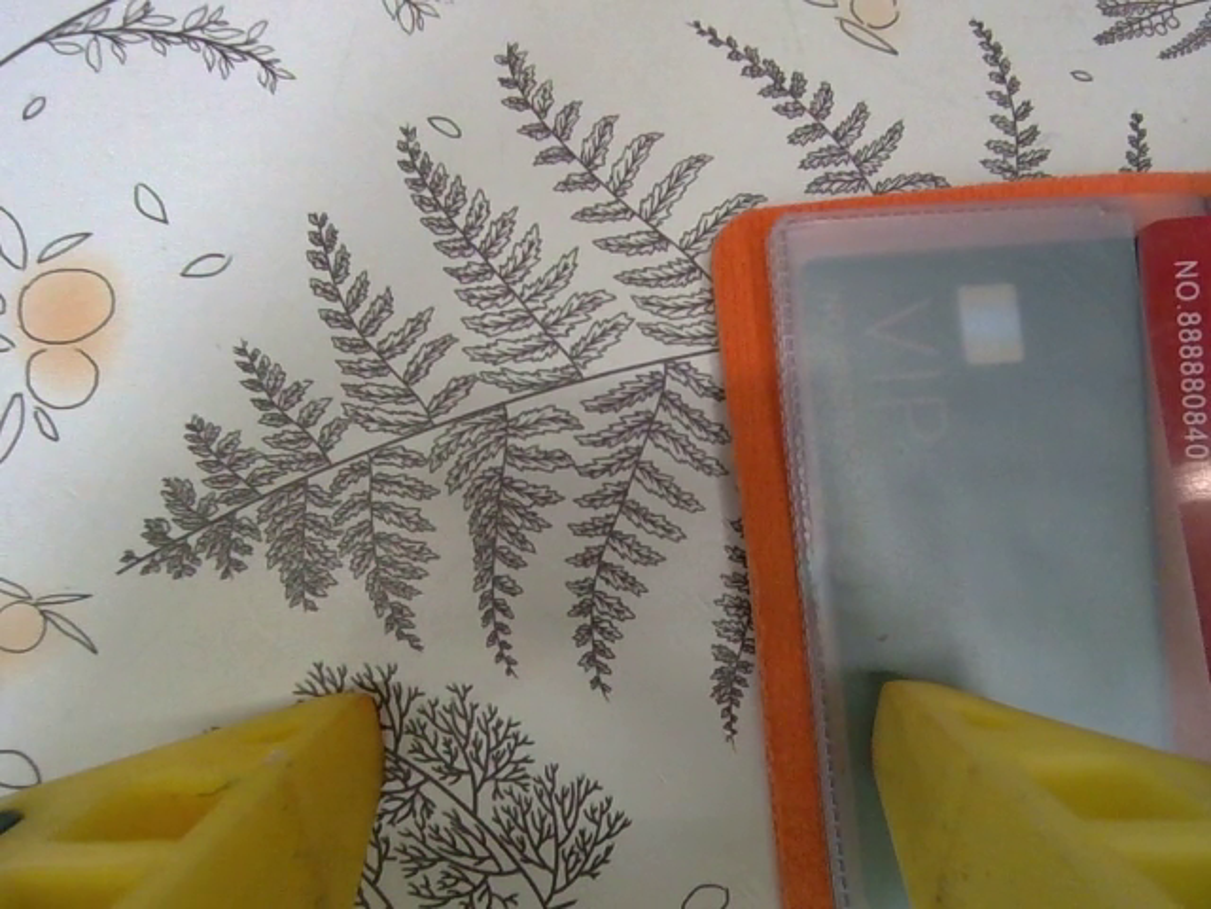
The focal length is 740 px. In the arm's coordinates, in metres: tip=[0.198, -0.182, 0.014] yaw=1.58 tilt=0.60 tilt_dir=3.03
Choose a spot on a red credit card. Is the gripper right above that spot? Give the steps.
Red credit card: pixel (1175, 247)
Where the gripper would land: (623, 719)
Error right in the picture ~ 0.077 m
Error up in the picture ~ 0.062 m
Picture right, in the arm's axes = (cos(yaw), sin(yaw)) = (cos(1.58), sin(1.58)) = (-0.009, 1.000)
Picture up, in the arm's axes = (-sin(yaw), cos(yaw)) = (-1.000, -0.009)
Move = error right * picture right + error up * picture up = 0.077 * (-0.009, 1.000) + 0.062 * (-1.000, -0.009) = (-0.063, 0.076) m
Target = tip + move = (0.198, -0.182) + (-0.063, 0.076) = (0.135, -0.106) m
Length of the move = sqrt((-0.063)**2 + 0.076**2) = 0.099 m
Lined up (within 0.02 m)? 0.099 >= 0.02, so no
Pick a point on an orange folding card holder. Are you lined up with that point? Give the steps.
Orange folding card holder: pixel (742, 256)
Where the gripper would land: (623, 719)
Error right in the picture ~ 0.018 m
Error up in the picture ~ 0.063 m
Picture right, in the arm's axes = (cos(yaw), sin(yaw)) = (cos(1.58), sin(1.58)) = (-0.009, 1.000)
Picture up, in the arm's axes = (-sin(yaw), cos(yaw)) = (-1.000, -0.009)
Move = error right * picture right + error up * picture up = 0.018 * (-0.009, 1.000) + 0.063 * (-1.000, -0.009) = (-0.063, 0.017) m
Target = tip + move = (0.198, -0.182) + (-0.063, 0.017) = (0.135, -0.165) m
Length of the move = sqrt((-0.063)**2 + 0.017**2) = 0.065 m
Lined up (within 0.02 m)? 0.065 >= 0.02, so no
